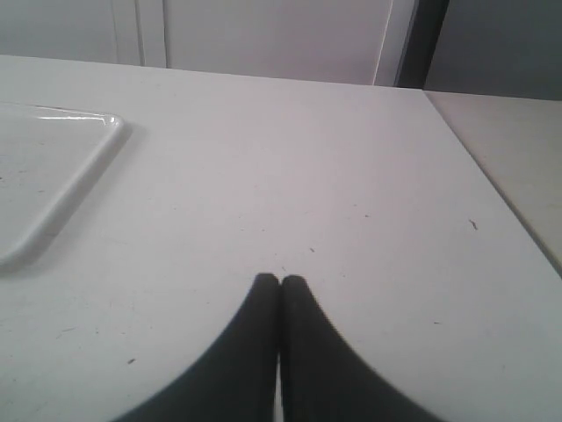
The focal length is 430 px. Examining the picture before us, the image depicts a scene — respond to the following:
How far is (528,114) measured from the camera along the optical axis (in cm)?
68.9

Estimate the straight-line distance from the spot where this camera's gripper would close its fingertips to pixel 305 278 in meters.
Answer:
0.23

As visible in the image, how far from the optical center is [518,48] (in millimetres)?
1030

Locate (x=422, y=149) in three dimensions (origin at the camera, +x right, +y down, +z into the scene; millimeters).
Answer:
(182, -57, 554)

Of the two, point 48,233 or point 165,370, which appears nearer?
point 165,370

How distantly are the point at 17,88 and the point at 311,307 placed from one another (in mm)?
647

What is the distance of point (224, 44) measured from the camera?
1.13 meters

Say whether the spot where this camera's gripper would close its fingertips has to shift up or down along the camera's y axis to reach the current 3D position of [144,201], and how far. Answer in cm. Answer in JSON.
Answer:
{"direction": "up", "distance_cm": 2.4}

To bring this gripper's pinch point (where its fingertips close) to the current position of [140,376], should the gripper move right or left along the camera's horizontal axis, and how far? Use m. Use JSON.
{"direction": "left", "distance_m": 0.085}

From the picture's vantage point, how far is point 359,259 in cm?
37.3

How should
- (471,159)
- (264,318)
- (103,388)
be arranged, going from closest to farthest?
(264,318)
(103,388)
(471,159)

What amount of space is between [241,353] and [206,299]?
25.6 cm

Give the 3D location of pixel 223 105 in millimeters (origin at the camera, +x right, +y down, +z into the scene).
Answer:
(-80, -124, 611)

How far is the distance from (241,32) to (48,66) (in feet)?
1.82

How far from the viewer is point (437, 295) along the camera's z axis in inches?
13.67

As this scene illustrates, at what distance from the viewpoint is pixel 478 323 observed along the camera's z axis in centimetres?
32.8

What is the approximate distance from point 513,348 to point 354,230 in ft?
0.51

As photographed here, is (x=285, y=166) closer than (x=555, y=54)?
Yes

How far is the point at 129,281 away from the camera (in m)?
0.33

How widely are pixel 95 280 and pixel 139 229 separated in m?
0.06

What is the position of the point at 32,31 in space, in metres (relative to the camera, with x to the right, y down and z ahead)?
(-0.632, -0.415, 1.116)

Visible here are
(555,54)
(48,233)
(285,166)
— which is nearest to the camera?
(48,233)

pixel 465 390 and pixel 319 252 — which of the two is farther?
pixel 319 252

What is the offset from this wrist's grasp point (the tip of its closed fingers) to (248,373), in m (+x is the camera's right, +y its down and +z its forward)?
(-0.005, -0.003, -0.049)

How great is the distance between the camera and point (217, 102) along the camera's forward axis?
62.0 cm

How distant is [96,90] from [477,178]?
520mm

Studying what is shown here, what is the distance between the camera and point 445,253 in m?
0.39
